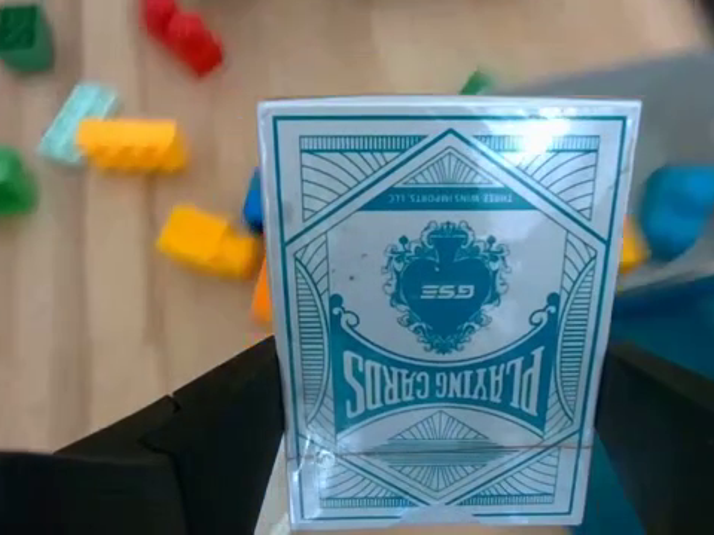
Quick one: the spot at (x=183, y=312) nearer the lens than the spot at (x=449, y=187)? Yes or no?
no

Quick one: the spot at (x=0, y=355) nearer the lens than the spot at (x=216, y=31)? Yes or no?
yes

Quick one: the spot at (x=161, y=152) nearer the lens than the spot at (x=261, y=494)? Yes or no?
no

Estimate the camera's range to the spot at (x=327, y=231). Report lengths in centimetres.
8.5

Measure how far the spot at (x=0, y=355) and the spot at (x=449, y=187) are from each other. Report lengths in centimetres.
34.4

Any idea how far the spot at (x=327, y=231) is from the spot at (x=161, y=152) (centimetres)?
29.2

